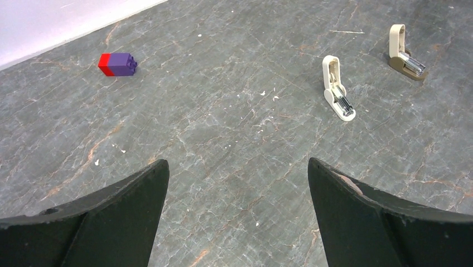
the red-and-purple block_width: 4.5 centimetres
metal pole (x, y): Not in the image
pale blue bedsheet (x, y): Not in frame
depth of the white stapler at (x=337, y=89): 41.2 centimetres
